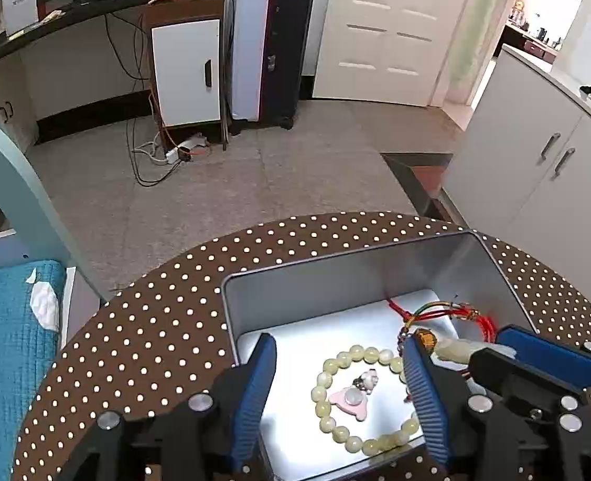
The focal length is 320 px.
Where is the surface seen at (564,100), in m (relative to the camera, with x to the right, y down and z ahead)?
(0.752, -0.433, 0.619)

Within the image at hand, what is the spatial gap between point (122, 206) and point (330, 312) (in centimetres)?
128.7

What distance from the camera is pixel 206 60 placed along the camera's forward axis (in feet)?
3.660

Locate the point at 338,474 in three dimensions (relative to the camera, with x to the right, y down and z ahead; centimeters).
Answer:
(1.2, 8.2, 9.1)

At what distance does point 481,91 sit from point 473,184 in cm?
152.1

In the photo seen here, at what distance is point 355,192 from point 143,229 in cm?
88.5

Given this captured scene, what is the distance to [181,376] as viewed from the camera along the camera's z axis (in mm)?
174

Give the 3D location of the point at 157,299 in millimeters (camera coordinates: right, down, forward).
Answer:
(-97, 39, 207)

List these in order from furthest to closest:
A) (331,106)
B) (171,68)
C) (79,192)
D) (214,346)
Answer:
1. (331,106)
2. (79,192)
3. (171,68)
4. (214,346)

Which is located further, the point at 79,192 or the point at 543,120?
the point at 79,192

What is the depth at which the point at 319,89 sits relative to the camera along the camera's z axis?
185.5 centimetres

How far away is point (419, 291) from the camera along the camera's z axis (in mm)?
211

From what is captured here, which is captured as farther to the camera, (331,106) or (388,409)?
(331,106)

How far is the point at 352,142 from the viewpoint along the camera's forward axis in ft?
5.313

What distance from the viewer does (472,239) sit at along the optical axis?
170mm

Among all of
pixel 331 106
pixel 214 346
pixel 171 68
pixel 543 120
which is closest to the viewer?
pixel 214 346

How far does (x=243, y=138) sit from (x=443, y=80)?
4.754ft

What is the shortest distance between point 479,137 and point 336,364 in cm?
117.2

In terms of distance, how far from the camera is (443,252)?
178 millimetres

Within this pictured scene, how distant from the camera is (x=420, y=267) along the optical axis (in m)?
0.184

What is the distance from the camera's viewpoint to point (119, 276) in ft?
3.317

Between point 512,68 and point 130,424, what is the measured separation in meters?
1.213

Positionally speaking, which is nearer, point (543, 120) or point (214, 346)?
point (214, 346)
